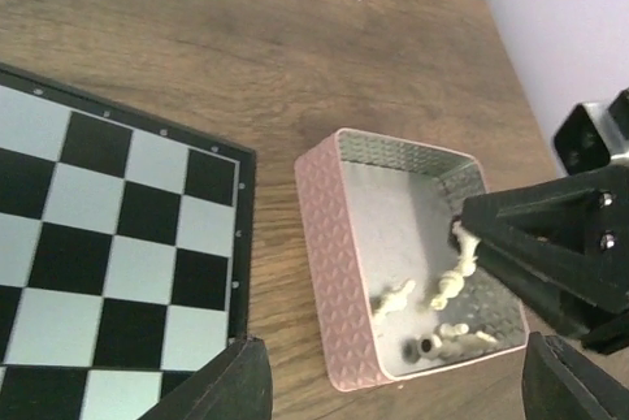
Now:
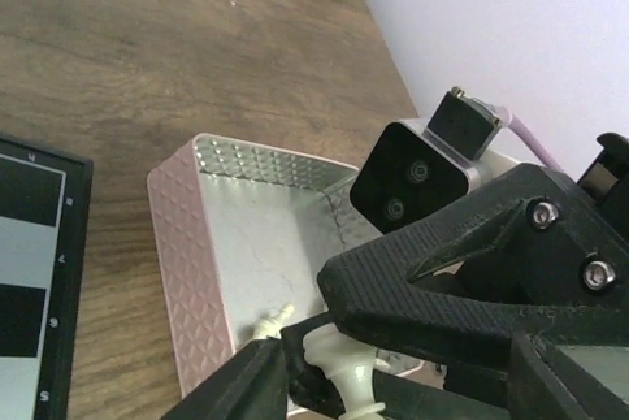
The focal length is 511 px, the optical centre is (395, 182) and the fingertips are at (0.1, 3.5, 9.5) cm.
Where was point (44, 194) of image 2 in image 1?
[224, 179]
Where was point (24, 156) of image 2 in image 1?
[209, 148]
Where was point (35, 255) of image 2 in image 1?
[221, 230]
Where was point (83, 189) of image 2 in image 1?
[251, 175]
